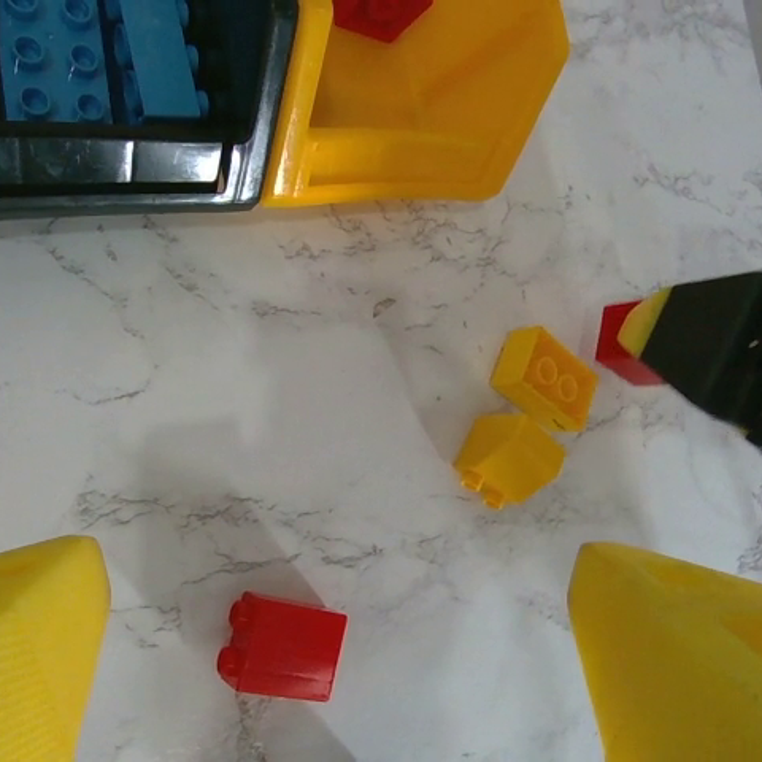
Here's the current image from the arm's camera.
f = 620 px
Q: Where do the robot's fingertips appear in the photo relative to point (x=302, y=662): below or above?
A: above
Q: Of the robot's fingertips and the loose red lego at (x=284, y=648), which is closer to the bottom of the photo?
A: the loose red lego at (x=284, y=648)
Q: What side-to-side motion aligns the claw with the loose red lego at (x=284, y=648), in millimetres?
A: 19 millimetres left
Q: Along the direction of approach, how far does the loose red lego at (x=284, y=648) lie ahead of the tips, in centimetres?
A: 7.6 centimetres
